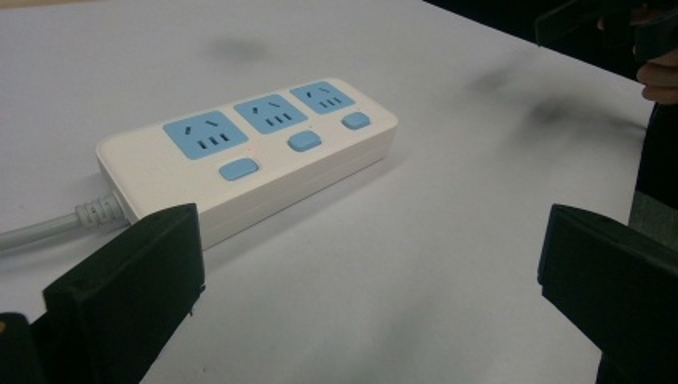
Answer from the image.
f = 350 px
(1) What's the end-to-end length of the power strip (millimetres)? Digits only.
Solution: 159
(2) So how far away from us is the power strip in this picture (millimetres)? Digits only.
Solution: 181
